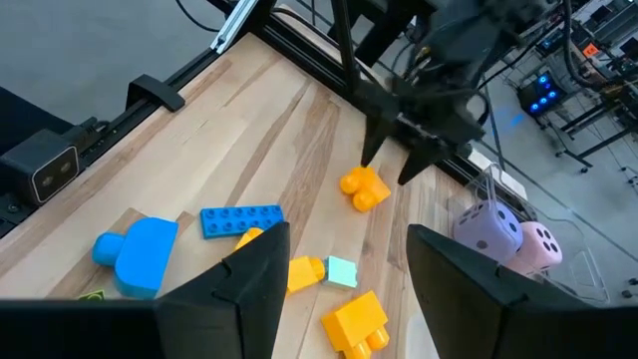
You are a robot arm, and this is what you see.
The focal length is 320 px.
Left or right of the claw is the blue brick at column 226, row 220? left
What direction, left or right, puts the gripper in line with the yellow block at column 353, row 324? right
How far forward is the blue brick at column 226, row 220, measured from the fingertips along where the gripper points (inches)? approx. 8.6 inches
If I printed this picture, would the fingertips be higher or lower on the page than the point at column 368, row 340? higher
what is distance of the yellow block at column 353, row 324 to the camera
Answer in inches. approx. 13.5 inches
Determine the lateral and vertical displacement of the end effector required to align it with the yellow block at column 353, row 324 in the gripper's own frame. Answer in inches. right: 1.0 inches and down: 8.1 inches
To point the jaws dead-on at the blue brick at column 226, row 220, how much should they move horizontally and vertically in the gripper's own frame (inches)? left: 4.4 inches and down: 4.3 inches
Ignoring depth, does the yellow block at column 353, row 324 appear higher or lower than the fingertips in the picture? lower
